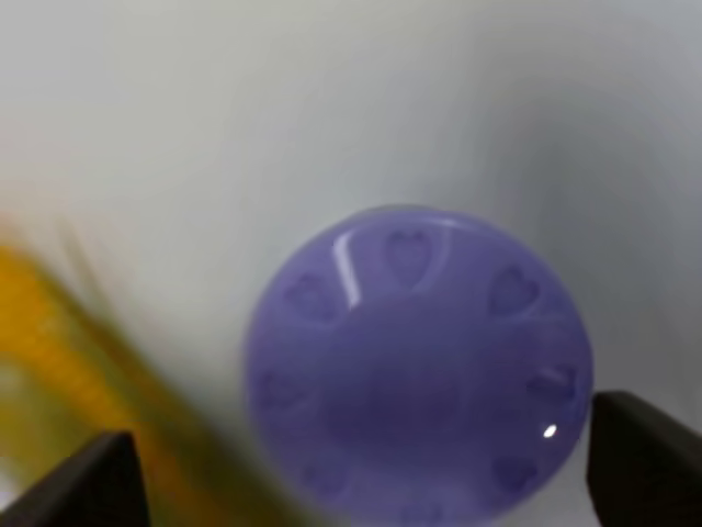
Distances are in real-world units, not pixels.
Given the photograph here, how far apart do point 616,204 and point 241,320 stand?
106mm

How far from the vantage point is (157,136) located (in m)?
0.18

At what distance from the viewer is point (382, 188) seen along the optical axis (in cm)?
17.8

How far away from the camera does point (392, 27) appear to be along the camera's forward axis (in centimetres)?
17.0

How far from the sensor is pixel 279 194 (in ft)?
0.59

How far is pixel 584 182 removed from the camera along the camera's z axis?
0.17 meters

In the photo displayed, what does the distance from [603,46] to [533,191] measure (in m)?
0.04

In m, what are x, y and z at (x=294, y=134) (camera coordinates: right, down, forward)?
(-0.017, -0.035, 0.177)

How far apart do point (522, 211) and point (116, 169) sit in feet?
0.36

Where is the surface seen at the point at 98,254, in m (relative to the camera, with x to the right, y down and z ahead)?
(-0.072, -0.004, 0.187)

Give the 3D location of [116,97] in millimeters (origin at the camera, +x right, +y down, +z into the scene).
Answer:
(-64, -45, 178)

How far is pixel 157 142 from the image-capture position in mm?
180

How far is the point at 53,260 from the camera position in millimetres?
188

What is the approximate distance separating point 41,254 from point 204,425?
0.07m

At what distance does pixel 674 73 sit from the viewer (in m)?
0.17

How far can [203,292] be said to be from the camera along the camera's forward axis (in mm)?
188

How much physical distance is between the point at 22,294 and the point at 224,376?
0.194 ft
